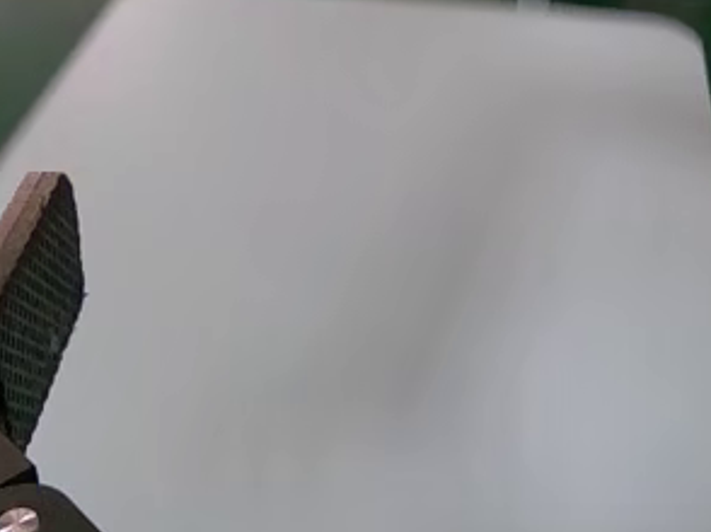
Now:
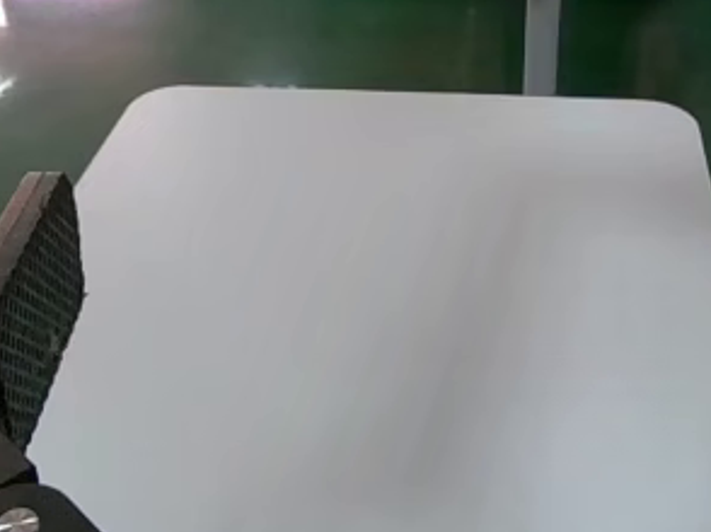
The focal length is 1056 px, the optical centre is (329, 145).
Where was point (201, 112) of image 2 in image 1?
[189, 11]
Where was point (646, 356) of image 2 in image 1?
[637, 285]
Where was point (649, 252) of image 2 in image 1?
[645, 181]
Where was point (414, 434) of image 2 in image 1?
[401, 351]
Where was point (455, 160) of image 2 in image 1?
[453, 76]
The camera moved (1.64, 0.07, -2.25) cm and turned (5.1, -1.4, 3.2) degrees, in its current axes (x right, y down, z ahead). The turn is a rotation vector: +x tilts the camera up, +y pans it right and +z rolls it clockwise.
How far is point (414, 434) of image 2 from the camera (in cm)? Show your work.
Same point in image 1: (401, 351)
Lens distortion: small
Corrected for the turn = (401, 351) rotated by (-5.1, 1.4, -3.2) degrees = (443, 446)
Disparity in x = 443 - 414 = 29 px
Pixels from centre = 443 - 329 = 114 px
Depth = (focal length * move right - pixels from centre * move ahead) / disparity = (1056 * 1.64 - 114 * (-2.25)) / 29 = (1731.84 - (-256.5)) / 29 = 1988.34 / 29 = 68.6 cm
